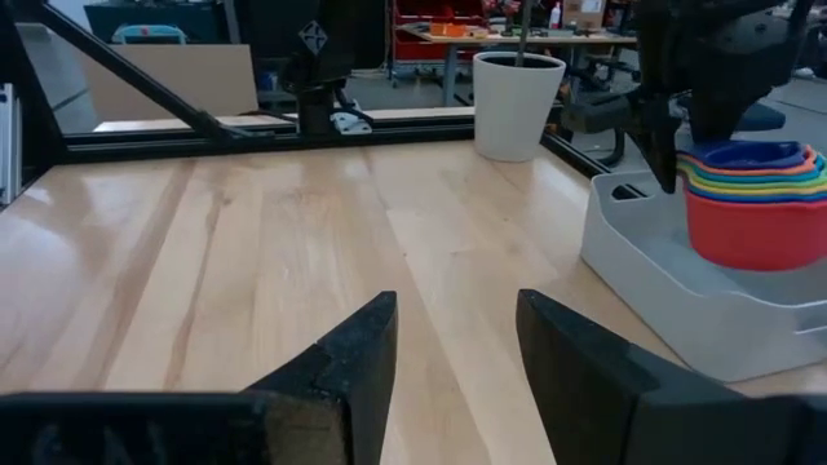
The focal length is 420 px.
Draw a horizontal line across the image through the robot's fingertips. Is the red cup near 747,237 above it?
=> yes
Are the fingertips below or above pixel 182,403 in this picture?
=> above
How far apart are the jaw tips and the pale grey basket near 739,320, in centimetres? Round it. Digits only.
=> 26
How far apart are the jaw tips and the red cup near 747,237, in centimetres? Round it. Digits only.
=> 27
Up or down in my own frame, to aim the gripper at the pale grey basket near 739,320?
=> down
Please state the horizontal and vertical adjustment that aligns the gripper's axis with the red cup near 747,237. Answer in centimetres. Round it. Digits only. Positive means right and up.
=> [21, -4]
